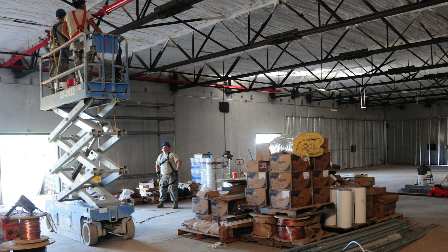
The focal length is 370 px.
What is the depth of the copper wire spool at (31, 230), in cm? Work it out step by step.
Endpoints: (30, 218), (30, 240)
Actual size ≈ 29.2 cm
Size in the image = 240 − 218 = 22 px
Depth = focal length × actual size / size in the image = 370 × 29.2 / 22 = 491.1 cm
